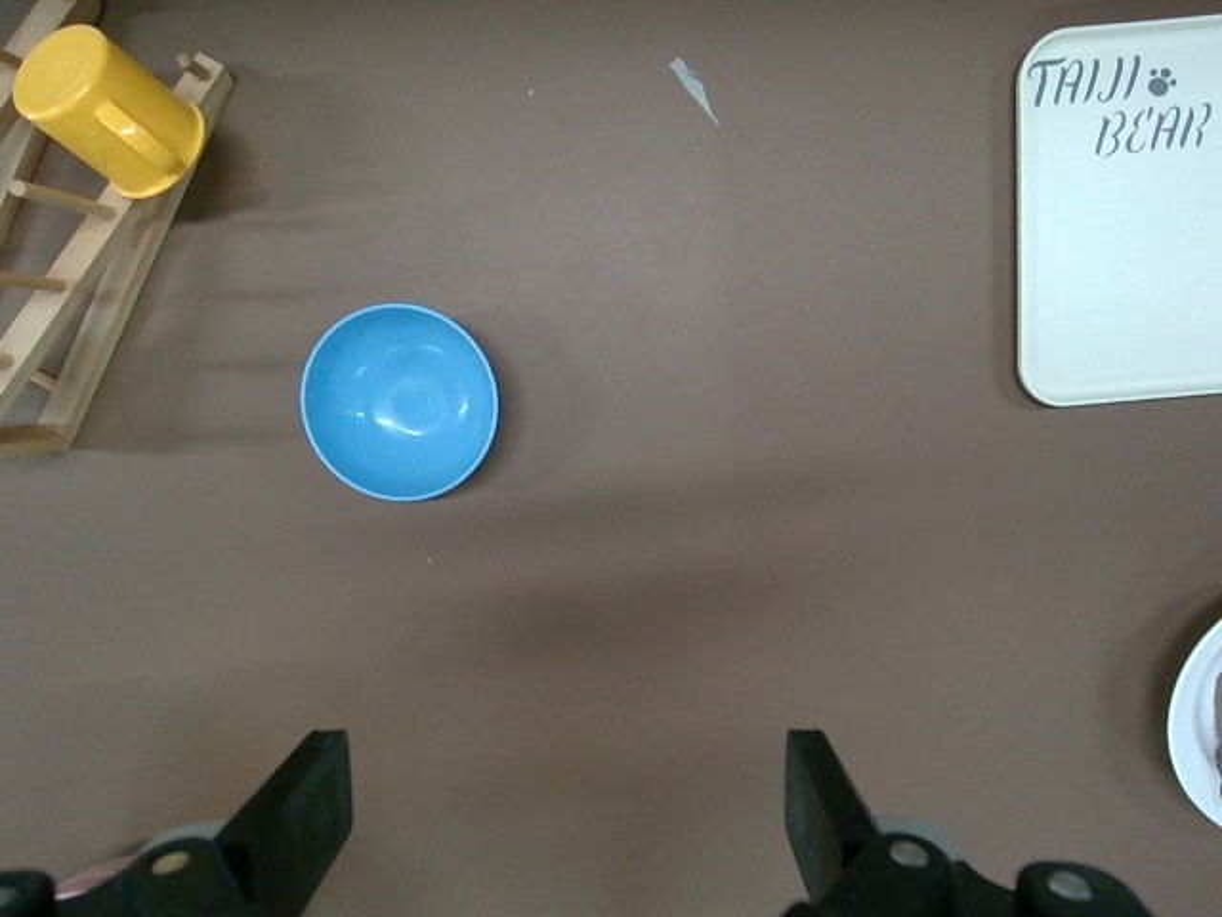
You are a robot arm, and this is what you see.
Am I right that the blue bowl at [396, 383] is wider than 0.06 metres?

yes

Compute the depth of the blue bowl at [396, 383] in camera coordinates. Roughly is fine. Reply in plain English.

The depth is 0.54 metres.

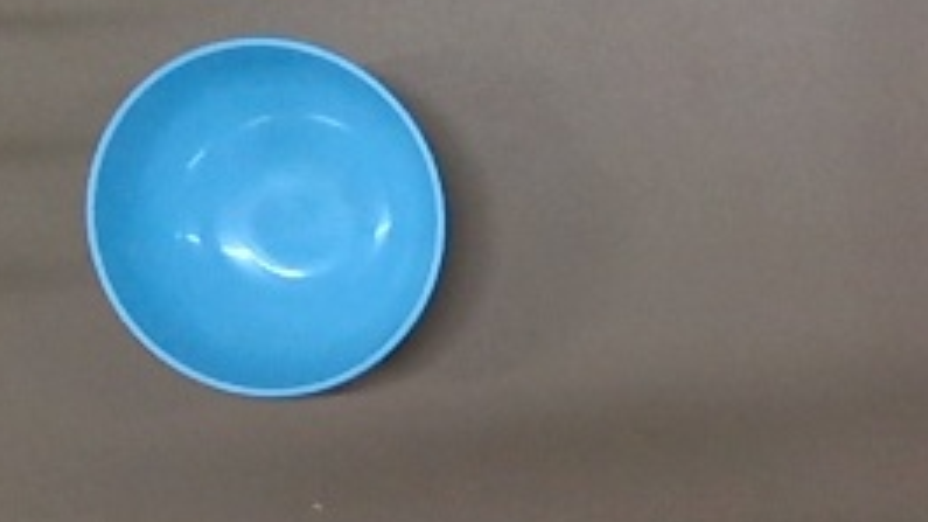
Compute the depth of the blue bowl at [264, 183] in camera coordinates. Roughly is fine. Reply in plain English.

The depth is 0.54 metres.

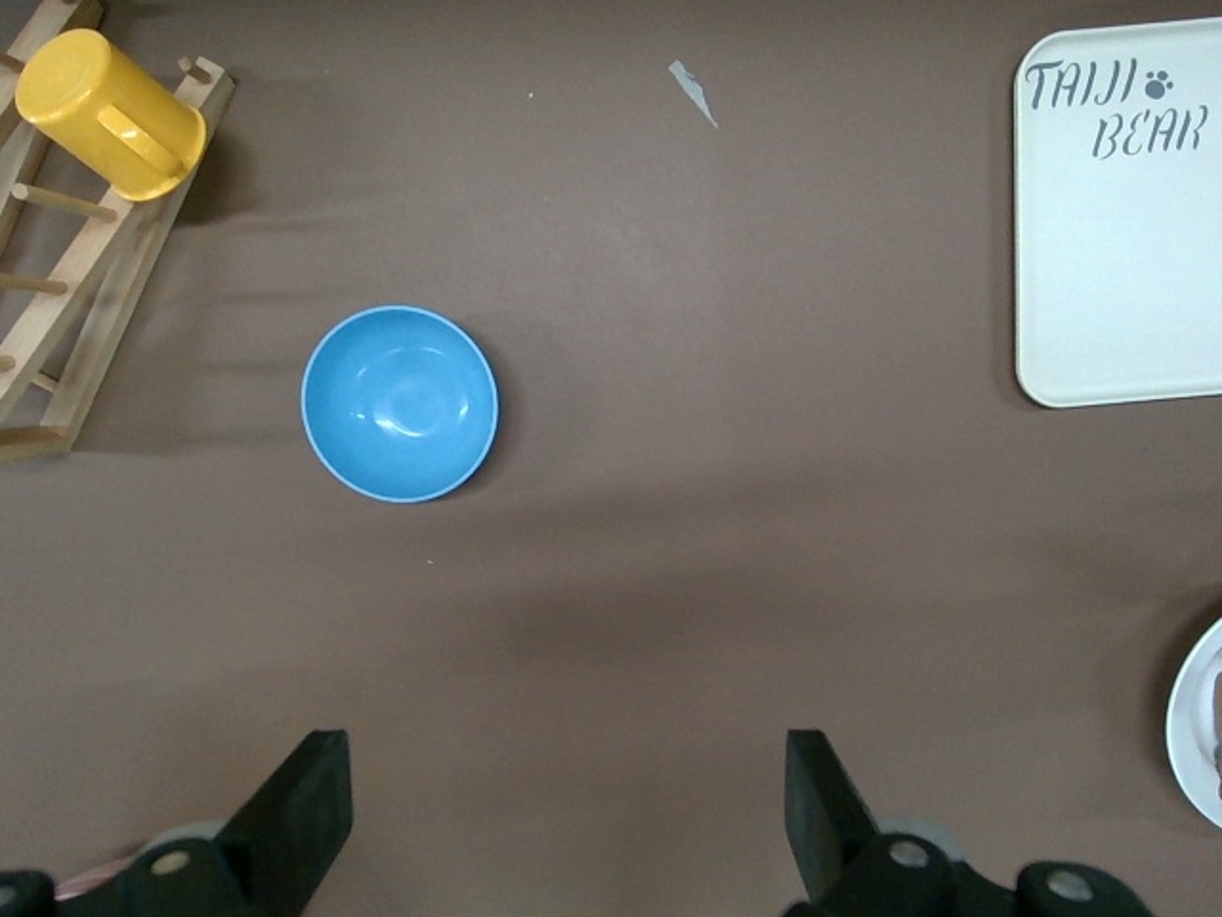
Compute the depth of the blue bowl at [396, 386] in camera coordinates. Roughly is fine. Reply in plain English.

The depth is 0.54 metres.

